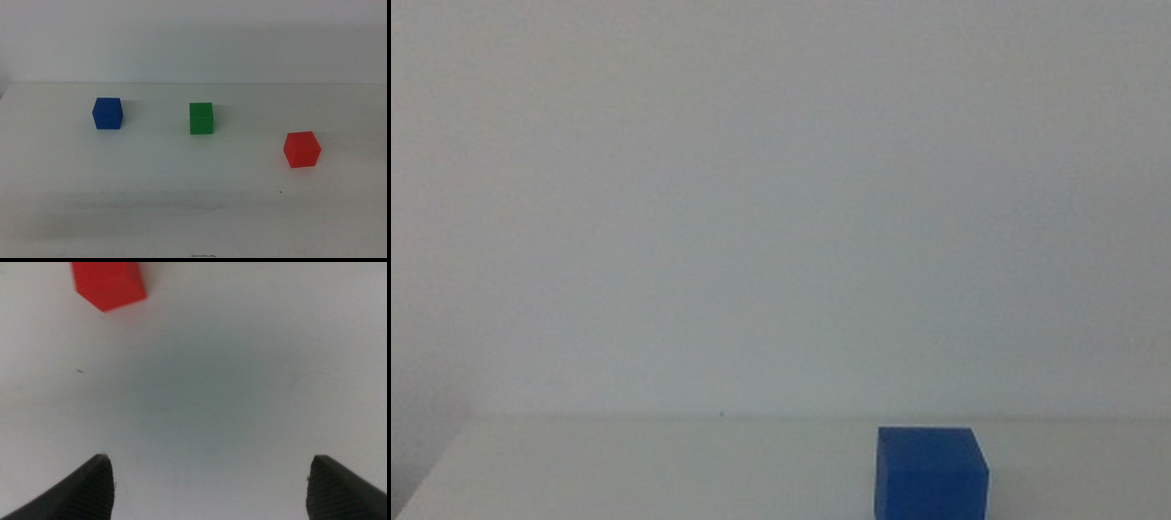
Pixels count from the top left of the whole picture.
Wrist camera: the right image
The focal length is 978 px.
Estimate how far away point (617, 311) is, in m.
0.635
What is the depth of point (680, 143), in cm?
59.4
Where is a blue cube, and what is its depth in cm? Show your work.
Pixel: (931, 495)
Endpoints: (875, 493), (987, 493)
Span in the image = 987 - 875 = 112 px
Actual span: about 5.6 cm
Distance = focal length * actual span / span in the image = 978 * 5.6 / 112 = 48.9 cm
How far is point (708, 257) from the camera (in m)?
0.621
